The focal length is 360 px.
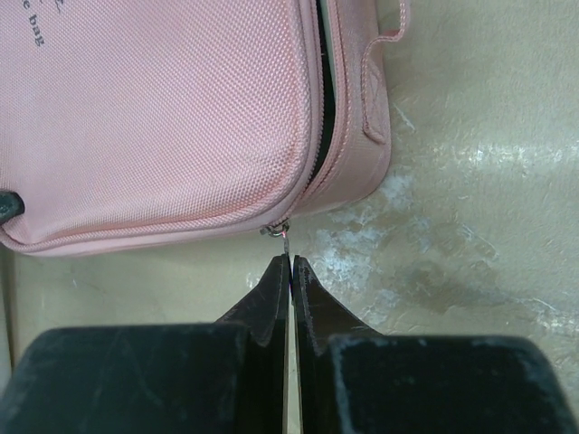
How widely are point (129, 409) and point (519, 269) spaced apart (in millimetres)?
196

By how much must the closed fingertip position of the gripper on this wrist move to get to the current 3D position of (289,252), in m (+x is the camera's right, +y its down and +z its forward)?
(-0.003, 0.001, 0.077)

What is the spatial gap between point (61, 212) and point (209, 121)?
0.111 m

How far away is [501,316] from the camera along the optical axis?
0.601 feet

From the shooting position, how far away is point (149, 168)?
0.150 meters

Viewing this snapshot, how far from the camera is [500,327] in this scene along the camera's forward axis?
0.183 m

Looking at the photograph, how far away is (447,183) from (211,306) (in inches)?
7.11

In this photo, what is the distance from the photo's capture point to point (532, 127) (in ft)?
0.568

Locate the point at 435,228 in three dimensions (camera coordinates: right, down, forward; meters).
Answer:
(0.076, 0.003, 0.195)

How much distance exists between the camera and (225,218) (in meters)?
0.134

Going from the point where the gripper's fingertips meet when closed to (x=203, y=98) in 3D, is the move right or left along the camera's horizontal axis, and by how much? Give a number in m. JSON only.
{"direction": "left", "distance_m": 0.034}

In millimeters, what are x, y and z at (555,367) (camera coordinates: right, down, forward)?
(128, 72, 174)

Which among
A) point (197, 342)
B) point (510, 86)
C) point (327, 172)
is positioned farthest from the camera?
point (510, 86)

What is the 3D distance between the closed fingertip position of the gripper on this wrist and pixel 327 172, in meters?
0.046

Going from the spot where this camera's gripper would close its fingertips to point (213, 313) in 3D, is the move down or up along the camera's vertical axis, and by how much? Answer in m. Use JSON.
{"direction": "down", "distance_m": 0.049}

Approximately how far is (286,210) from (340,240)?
3.76 inches

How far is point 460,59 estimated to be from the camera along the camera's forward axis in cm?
18.5

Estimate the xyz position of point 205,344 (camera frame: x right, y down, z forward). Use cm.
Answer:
(-0.8, 1.1, 3.3)

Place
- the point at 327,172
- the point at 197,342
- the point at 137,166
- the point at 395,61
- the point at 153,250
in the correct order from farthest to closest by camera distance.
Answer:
the point at 153,250 → the point at 395,61 → the point at 137,166 → the point at 327,172 → the point at 197,342

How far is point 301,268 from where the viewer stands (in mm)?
125

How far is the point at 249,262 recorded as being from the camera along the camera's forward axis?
0.807 ft

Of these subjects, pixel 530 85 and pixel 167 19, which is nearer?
pixel 167 19

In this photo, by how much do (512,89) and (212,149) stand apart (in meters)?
0.151

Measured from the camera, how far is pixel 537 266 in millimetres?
175

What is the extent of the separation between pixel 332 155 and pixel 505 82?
12.0 centimetres

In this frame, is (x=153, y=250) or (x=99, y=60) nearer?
(x=99, y=60)

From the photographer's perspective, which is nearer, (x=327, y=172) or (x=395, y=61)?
(x=327, y=172)
